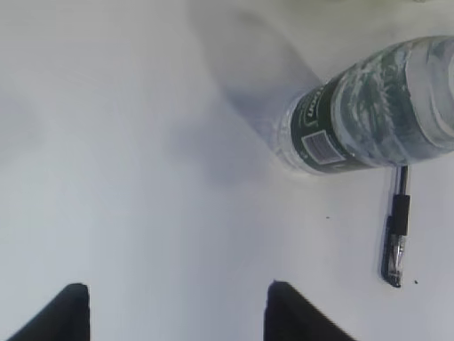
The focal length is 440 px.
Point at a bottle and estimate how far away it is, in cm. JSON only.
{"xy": [384, 113], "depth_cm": 20.4}
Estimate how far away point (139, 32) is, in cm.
30.4
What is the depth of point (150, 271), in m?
0.302
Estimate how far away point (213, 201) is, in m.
0.309
